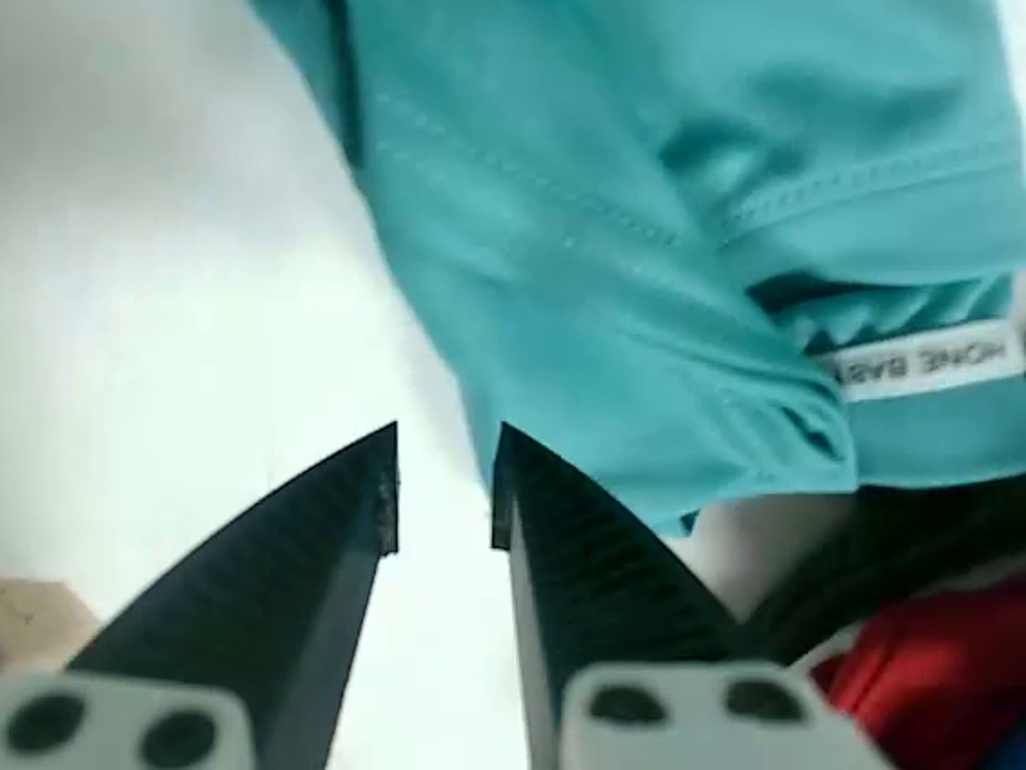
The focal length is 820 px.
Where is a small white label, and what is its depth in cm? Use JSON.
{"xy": [927, 362], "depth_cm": 14.6}
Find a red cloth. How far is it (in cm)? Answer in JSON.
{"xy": [936, 663], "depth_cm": 14.6}
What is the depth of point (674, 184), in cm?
15.0
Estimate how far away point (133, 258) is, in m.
0.177
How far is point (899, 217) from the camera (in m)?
0.142
